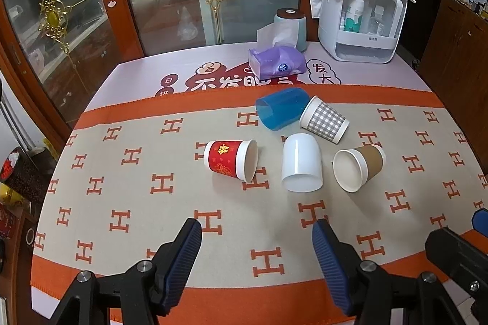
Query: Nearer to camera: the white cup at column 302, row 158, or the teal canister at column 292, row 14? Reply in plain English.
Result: It looks like the white cup is nearer.
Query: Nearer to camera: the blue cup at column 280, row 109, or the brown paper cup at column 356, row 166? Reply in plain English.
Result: It looks like the brown paper cup is nearer.
